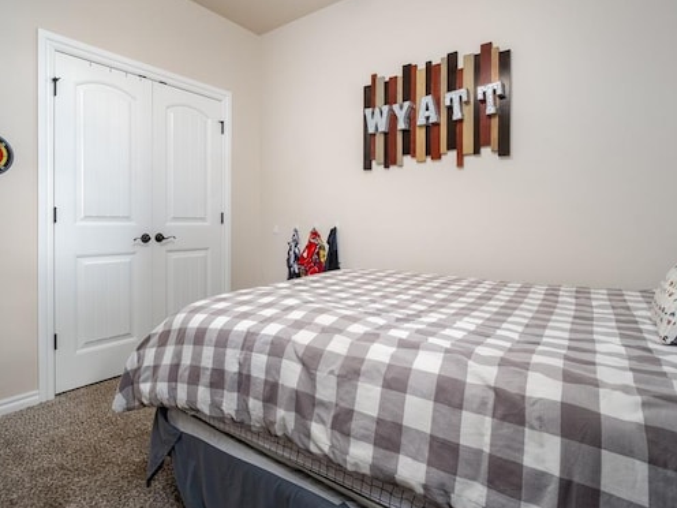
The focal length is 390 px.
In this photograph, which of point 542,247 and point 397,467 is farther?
point 542,247

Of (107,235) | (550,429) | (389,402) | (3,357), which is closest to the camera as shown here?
(550,429)

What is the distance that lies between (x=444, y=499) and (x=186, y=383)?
80 centimetres

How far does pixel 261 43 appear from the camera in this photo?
3.55m

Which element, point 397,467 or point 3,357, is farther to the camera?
point 3,357

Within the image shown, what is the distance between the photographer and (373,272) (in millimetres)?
2417

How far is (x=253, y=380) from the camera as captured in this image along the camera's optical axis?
3.57 ft

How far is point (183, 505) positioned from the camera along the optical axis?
4.67 feet

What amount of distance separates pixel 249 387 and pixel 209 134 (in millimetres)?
2561

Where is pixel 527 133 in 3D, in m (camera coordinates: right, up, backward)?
(1.10, 0.71, -2.33)

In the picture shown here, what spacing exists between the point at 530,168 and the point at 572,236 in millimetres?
451

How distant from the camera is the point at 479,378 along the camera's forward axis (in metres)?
0.84

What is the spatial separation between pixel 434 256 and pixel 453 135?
0.80 m

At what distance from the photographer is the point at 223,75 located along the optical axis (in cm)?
320

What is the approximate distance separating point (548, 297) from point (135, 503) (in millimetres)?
1831

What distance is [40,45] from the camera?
2.11 meters

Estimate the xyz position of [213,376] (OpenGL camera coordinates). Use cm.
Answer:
(-38, -37, -116)

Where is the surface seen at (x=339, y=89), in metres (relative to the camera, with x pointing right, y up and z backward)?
(0.00, 1.31, -3.07)

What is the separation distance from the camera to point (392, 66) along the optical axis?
280cm

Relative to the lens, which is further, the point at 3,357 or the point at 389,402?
the point at 3,357

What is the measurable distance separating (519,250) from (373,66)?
1.68 metres

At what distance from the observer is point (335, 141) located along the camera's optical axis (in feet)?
10.2

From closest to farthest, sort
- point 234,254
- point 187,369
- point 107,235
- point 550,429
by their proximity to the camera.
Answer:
point 550,429 < point 187,369 < point 107,235 < point 234,254
